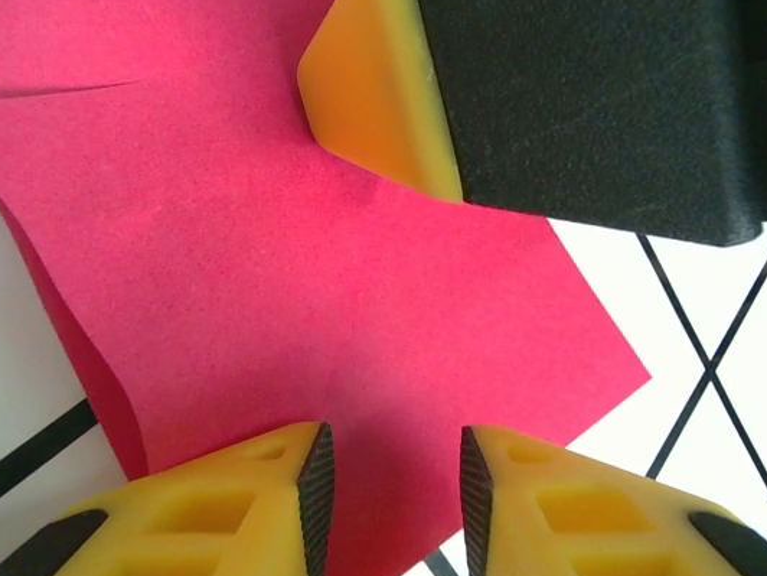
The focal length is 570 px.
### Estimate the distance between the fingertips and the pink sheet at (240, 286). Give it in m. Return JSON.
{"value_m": 0.037}

